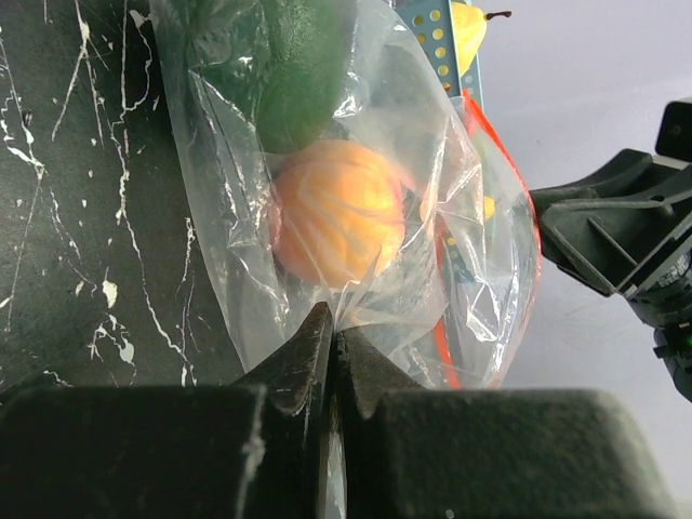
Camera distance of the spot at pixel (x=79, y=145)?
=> approx. 13.7cm
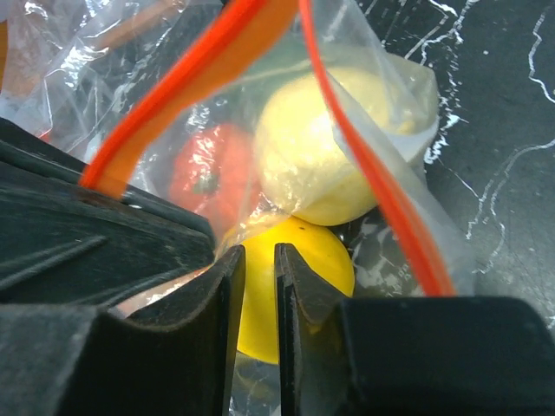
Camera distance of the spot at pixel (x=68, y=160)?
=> approx. 11.1cm
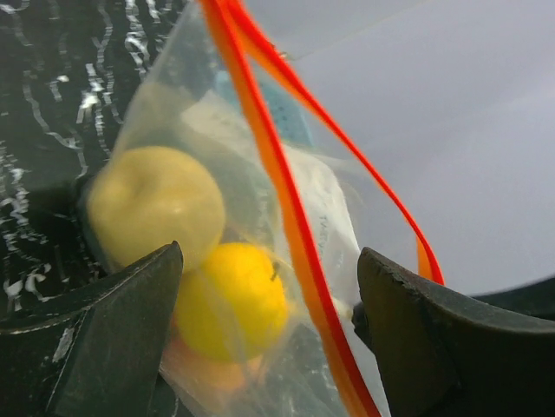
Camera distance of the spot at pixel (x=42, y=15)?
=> approx. 28.4cm
